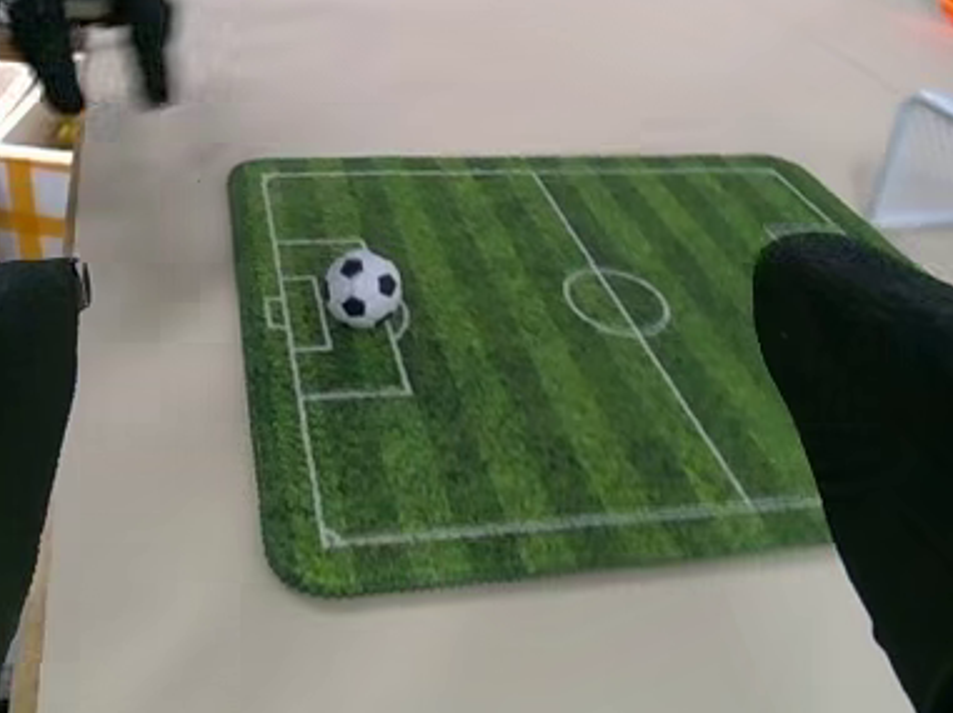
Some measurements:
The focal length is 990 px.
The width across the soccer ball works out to 22 mm.
